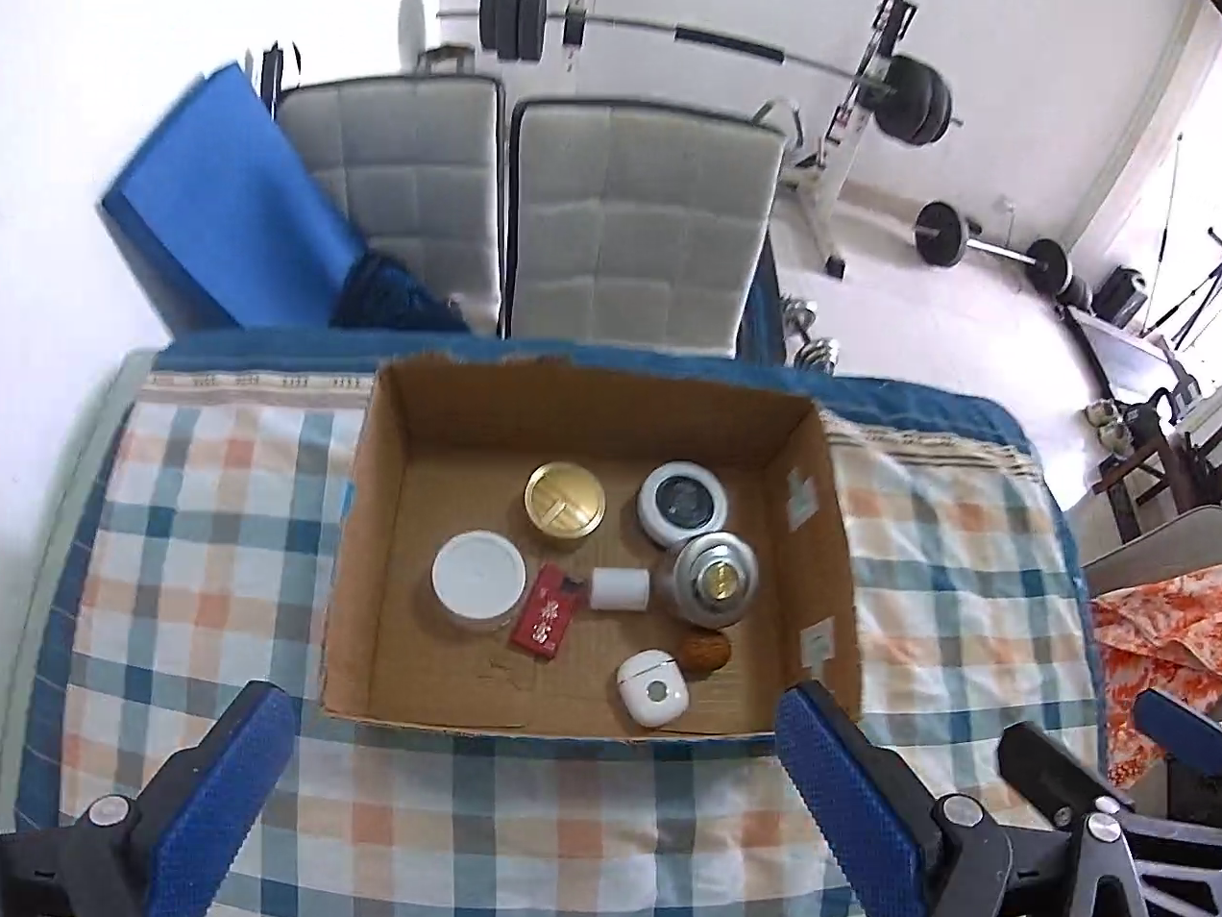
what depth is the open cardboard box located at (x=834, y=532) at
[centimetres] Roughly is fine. I'd say 39 centimetres.
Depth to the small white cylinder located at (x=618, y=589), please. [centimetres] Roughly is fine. About 44 centimetres from the camera.
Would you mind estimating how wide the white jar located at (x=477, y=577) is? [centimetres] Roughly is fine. My estimate is 7 centimetres.
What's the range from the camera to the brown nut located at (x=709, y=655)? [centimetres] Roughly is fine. Looks like 41 centimetres.
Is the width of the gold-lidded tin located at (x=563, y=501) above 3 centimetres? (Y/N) Y
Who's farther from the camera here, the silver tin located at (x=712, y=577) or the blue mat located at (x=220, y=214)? the blue mat
